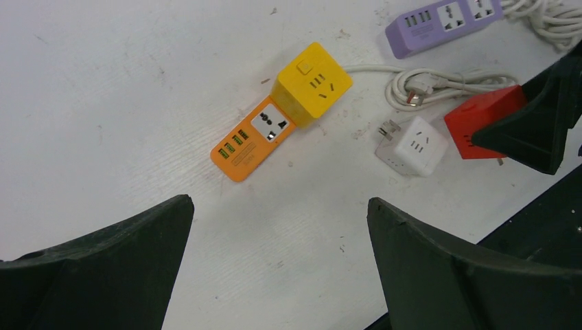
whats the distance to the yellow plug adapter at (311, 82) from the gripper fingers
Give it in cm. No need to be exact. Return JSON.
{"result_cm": 18}
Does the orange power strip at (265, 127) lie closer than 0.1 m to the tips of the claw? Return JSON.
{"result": false}
